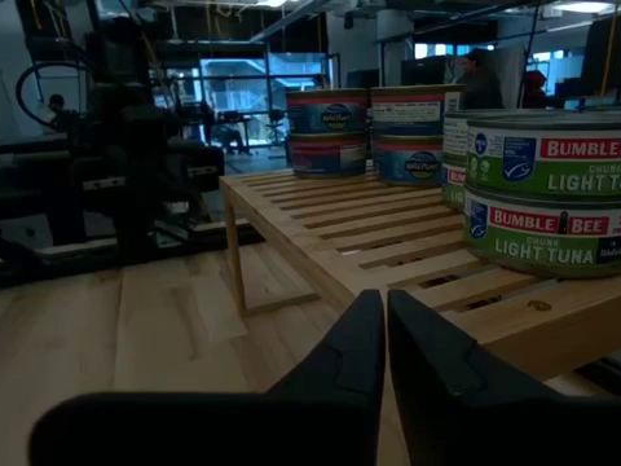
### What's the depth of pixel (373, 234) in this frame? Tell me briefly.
Its depth is about 246 mm.

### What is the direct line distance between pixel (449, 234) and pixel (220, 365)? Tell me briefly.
It comes to 282 mm.

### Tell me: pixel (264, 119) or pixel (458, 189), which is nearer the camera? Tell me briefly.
Pixel (458, 189), it seems.

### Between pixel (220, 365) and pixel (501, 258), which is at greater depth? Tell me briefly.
Farther: pixel (220, 365)

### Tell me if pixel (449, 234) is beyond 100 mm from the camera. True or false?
true

